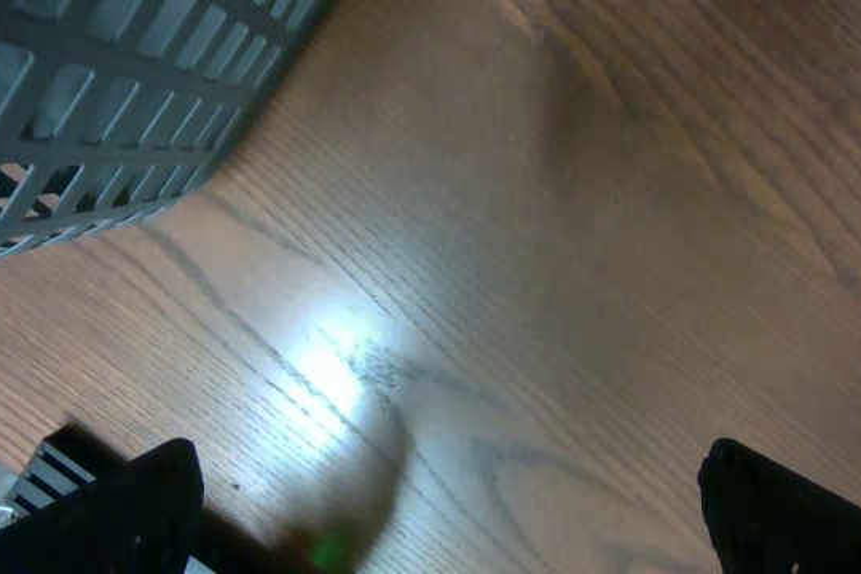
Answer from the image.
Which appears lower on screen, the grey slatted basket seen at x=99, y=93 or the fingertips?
the fingertips

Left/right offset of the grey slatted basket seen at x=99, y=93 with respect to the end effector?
left 11.1 cm

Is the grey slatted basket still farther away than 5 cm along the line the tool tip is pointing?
yes

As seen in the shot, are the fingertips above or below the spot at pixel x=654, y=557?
above

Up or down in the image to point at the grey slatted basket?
up

